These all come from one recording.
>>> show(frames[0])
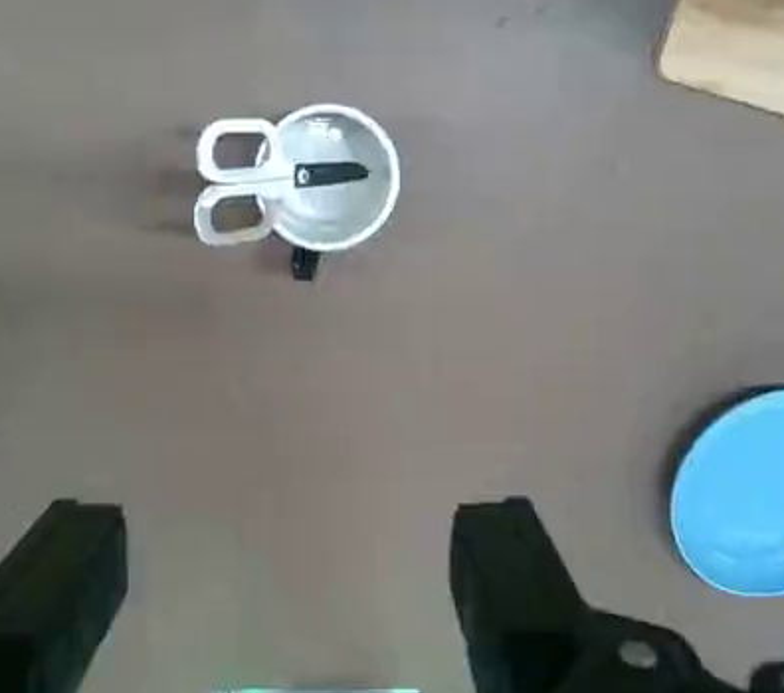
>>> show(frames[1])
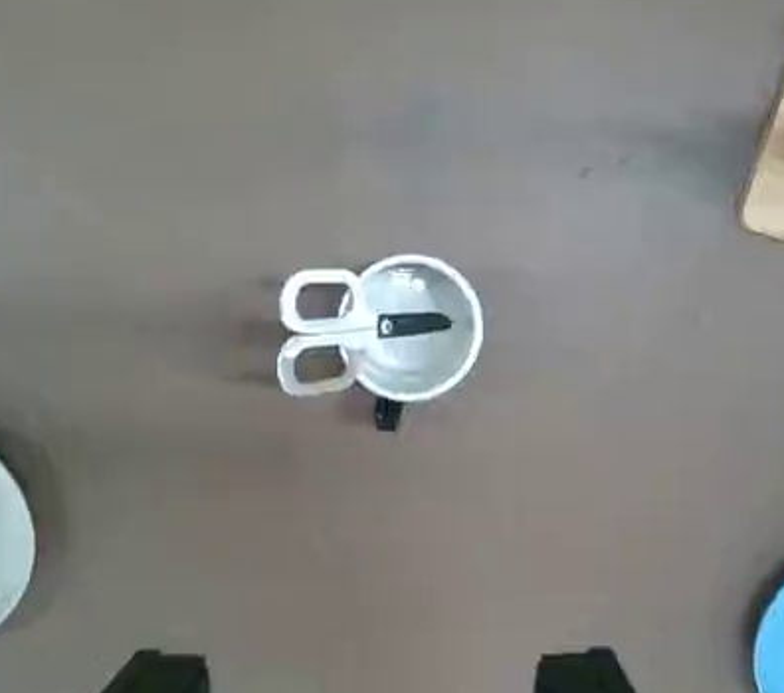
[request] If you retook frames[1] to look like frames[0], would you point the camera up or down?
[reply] down
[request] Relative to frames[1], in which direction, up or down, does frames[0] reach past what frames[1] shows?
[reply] down
